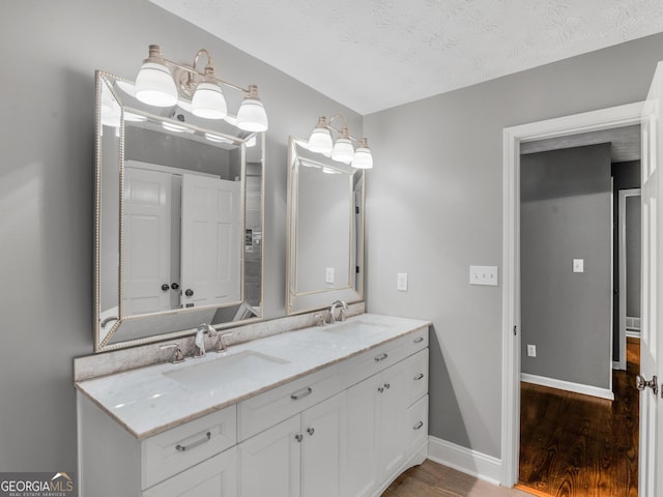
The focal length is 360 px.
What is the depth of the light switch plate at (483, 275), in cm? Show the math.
Edges: (469, 275), (497, 275)
True span ≈ 17.5 cm
Span in the image = 497 − 469 = 28 px
Distance from the camera = focal length × true span ÷ span in the image = 360 × 17.5 ÷ 28 = 225.0 cm
